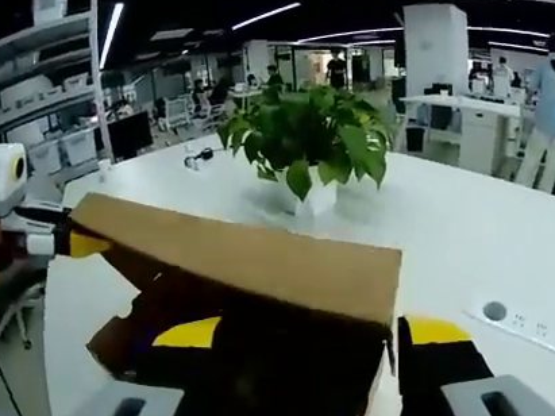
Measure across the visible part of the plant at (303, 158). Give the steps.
Actual size ≈ 19.3 cm
Edges: (303, 93), (303, 199)
Size in the image = 199 − 93 = 106 px
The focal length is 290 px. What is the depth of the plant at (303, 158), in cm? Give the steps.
Depth = focal length × actual size / size in the image = 290 × 19.3 / 106 = 52.8 cm
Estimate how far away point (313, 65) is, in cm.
577.1
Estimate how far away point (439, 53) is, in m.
4.045
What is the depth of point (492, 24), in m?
4.076
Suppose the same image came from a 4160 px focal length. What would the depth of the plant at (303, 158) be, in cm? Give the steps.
Depth = focal length × actual size / size in the image = 4160 × 19.3 / 106 = 757.4 cm
